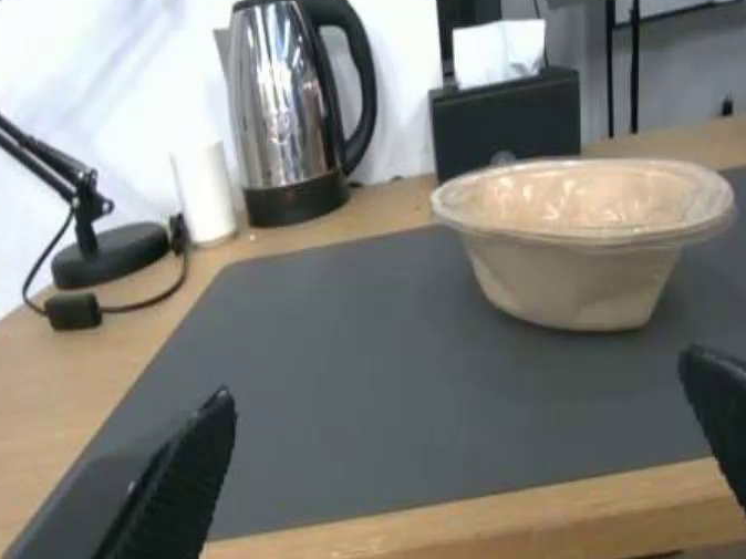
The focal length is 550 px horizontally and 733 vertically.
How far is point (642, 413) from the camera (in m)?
0.266
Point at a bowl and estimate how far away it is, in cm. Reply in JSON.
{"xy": [583, 237], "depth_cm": 28.7}
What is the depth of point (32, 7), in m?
0.742
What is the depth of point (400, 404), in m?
0.309
